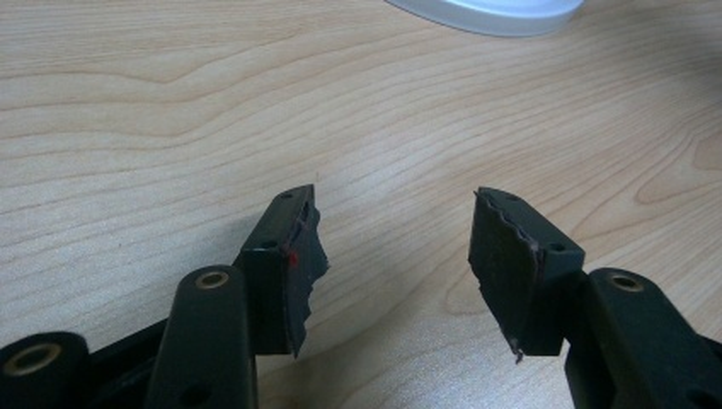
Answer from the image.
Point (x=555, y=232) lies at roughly 76 mm from the camera.
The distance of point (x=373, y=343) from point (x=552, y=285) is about 59 mm.
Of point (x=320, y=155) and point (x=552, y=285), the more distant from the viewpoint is point (x=320, y=155).
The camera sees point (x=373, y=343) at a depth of 112 mm.
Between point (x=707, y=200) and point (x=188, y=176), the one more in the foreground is point (x=188, y=176).
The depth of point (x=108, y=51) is 138 mm.
